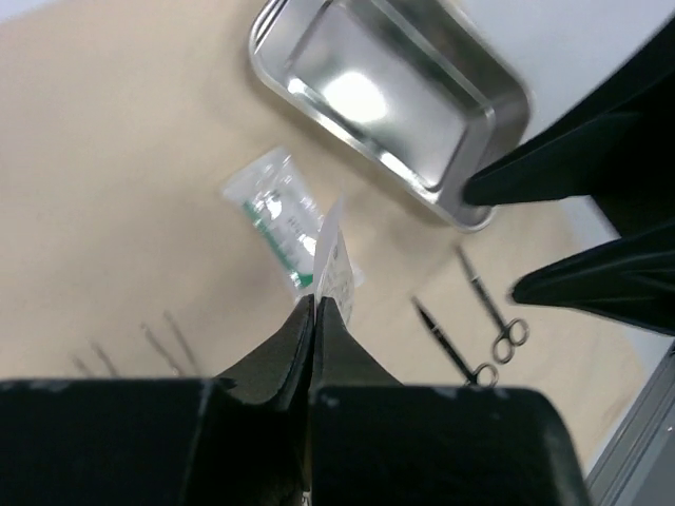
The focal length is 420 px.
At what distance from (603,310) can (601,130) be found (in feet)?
0.24

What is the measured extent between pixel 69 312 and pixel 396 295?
0.24 metres

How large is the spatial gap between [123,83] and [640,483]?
70.1cm

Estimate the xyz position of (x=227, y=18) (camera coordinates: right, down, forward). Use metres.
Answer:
(-0.080, -0.177, 0.304)

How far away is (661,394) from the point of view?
532 mm

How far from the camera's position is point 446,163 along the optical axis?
38.7 cm

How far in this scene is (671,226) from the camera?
0.448ft

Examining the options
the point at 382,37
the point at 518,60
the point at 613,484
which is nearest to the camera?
the point at 382,37

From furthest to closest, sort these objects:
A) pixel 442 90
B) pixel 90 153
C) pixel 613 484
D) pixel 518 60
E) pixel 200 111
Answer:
pixel 613 484 > pixel 518 60 > pixel 442 90 > pixel 200 111 > pixel 90 153

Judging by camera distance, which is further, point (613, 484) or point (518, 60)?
point (613, 484)

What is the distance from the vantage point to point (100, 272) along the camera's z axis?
268mm

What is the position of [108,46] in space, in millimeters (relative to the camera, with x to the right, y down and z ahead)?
(-150, -139, 271)

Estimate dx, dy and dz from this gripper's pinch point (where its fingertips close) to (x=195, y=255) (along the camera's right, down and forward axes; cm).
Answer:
(-9.4, -1.9, 14.4)

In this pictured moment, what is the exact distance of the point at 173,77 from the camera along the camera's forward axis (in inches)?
11.33

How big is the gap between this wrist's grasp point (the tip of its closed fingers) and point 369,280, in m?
0.20

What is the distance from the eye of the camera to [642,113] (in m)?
0.17

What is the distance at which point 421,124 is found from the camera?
37.6 centimetres

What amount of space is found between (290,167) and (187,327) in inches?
5.57

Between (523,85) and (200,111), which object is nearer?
(200,111)

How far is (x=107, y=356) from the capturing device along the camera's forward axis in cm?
26.9

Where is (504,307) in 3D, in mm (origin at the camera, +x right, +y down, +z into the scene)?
(170, 50, 415)

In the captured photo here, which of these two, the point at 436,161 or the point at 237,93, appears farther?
the point at 436,161

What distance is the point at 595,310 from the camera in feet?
0.54

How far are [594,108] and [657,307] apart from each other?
8.5cm

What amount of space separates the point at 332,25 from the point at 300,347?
32.2 centimetres

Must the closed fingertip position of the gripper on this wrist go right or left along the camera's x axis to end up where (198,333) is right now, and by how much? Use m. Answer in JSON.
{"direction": "left", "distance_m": 0.092}

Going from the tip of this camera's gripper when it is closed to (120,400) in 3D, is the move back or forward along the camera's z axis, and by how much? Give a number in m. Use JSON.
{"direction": "back", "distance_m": 0.117}
